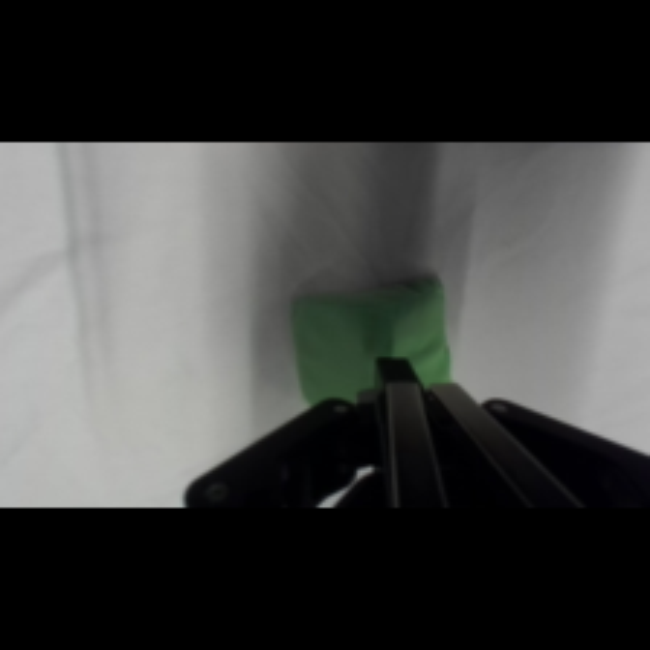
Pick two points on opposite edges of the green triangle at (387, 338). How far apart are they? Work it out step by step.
True span ≈ 9.2 cm
Edges: (297, 351), (444, 330)
Apparent span = √((444 - 297)² + (351 - 330)²) = 148 px
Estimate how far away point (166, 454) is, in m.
0.245
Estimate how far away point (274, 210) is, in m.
0.215
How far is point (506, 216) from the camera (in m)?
0.223
